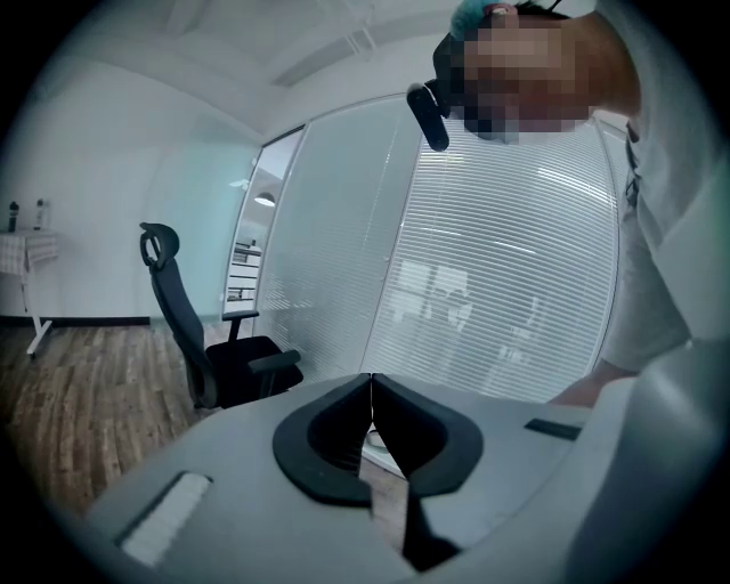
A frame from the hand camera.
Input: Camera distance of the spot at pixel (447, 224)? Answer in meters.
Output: Looks like 0.721 m.
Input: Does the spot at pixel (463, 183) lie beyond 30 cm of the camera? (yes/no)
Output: Yes.
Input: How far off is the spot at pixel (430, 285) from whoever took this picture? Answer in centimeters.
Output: It's 75.6 cm away.
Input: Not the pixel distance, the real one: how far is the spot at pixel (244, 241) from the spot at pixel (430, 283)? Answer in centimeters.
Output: roughly 252.7 cm
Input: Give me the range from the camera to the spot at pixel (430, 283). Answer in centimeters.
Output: Roughly 75.4 cm from the viewpoint.
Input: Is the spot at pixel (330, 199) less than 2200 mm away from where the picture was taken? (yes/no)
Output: Yes.
